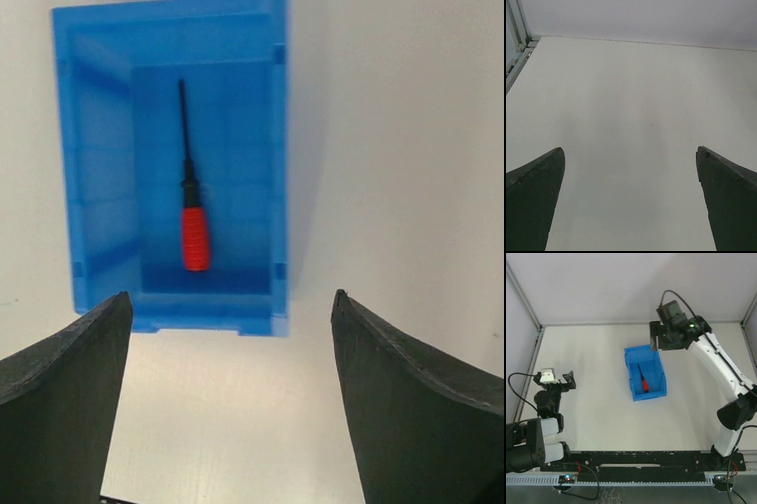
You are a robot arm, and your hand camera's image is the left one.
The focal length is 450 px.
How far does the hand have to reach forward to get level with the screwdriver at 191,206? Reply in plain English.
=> The approach depth from the fingertips to the screwdriver at 191,206 is about 201 millimeters.
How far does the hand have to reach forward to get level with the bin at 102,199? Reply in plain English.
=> The approach depth from the fingertips to the bin at 102,199 is about 169 millimeters.
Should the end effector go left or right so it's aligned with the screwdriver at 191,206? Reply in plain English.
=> For alignment with the screwdriver at 191,206, the direction of travel is left.
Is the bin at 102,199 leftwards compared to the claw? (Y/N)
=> Y
